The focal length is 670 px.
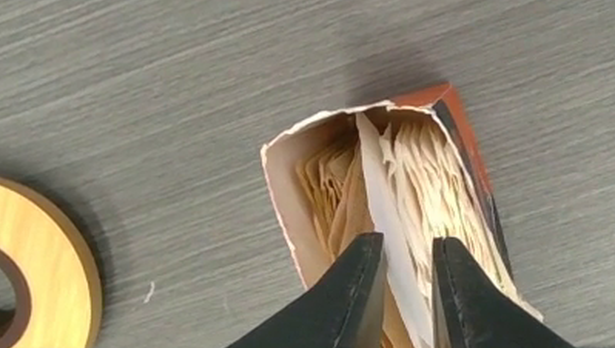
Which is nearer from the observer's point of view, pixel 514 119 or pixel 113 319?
pixel 514 119

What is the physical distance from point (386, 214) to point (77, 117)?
0.210 meters

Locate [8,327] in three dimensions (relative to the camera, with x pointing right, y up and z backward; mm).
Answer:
(-147, -77, -361)

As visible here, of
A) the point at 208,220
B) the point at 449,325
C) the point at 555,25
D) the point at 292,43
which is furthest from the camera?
the point at 208,220

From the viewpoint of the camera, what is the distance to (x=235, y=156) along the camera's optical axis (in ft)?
1.118

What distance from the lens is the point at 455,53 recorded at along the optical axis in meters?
0.310

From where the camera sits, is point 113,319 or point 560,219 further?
point 113,319

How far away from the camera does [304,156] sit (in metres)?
0.209

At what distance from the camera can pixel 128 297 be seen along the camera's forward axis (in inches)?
14.33

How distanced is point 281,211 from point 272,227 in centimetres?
13.9

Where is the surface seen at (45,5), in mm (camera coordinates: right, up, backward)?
(-126, 83, -351)

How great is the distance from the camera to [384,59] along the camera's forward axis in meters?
0.318

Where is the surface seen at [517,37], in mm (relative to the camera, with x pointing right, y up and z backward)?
(99, 64, -303)

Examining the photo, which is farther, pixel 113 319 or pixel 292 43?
pixel 113 319

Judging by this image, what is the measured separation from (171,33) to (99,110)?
0.177 ft

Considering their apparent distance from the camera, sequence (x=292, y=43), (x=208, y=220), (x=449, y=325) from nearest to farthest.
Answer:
1. (x=449, y=325)
2. (x=292, y=43)
3. (x=208, y=220)

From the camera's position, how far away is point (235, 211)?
34.5 cm

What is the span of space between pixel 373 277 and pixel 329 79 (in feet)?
0.711

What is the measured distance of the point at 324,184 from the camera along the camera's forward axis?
211 mm

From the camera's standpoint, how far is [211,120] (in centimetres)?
34.1

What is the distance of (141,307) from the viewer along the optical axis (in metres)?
0.363

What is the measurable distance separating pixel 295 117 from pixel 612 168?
15.6cm

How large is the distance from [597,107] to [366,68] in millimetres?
112
